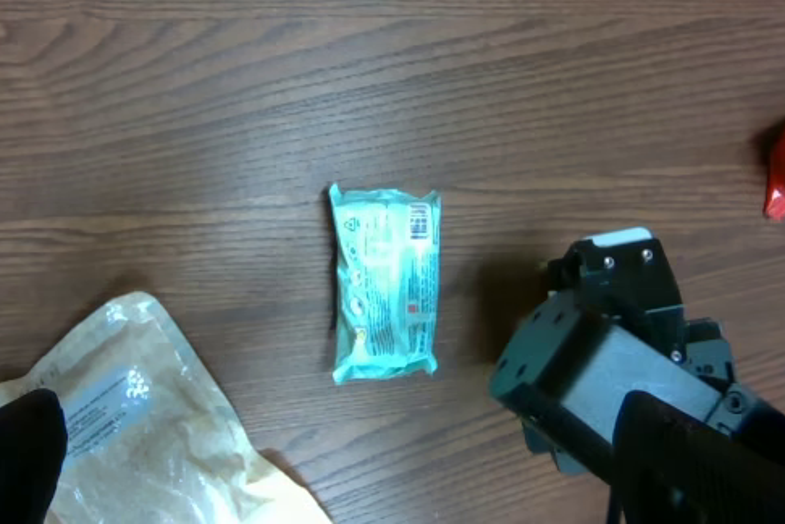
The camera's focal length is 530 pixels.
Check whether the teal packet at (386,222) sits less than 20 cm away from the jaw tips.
No
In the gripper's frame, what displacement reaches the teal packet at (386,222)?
Right 3.7 cm / down 7.4 cm / forward 24.5 cm
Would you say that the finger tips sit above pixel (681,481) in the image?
Yes
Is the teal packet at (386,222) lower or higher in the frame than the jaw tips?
Higher
